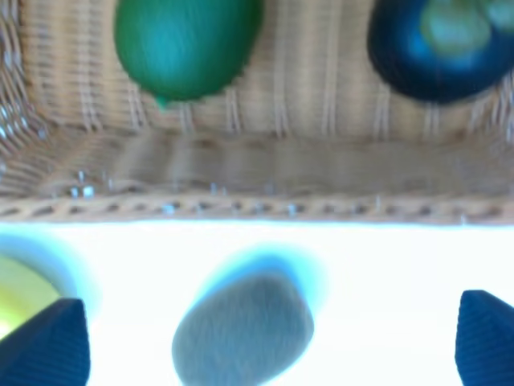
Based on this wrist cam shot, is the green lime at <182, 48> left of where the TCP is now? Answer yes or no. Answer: Yes
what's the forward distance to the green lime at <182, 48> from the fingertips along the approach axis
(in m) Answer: About 0.098 metres
